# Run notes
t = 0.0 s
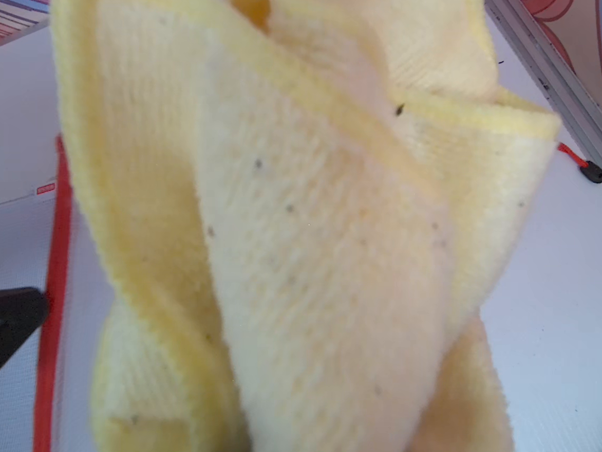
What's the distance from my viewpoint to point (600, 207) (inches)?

roughly 11.6 inches

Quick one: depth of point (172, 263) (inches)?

roughly 3.0 inches

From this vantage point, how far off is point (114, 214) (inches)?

roughly 3.0 inches

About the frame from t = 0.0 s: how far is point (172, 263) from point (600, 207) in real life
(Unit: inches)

roughly 14.6 inches

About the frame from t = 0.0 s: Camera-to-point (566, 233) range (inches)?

roughly 11.7 inches

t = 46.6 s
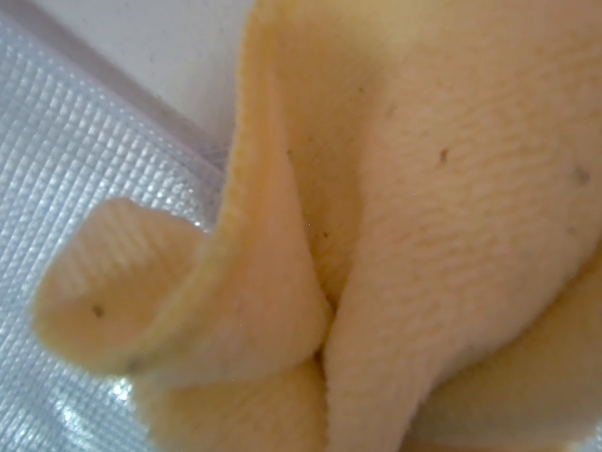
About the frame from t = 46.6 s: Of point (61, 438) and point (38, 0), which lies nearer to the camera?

point (38, 0)

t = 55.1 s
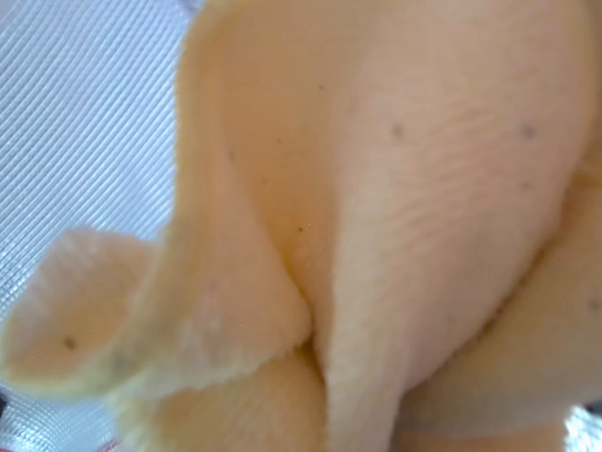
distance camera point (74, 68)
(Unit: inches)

roughly 6.1 inches

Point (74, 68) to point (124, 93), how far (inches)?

roughly 1.2 inches

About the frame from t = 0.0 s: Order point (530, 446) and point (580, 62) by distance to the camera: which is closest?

point (530, 446)

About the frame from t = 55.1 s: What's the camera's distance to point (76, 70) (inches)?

roughly 6.1 inches

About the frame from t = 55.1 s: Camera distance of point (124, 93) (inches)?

roughly 5.7 inches

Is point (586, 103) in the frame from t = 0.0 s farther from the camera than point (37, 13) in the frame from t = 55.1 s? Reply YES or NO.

YES

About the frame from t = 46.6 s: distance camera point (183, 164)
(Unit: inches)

roughly 3.9 inches

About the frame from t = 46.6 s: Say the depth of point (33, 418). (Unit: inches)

roughly 4.9 inches

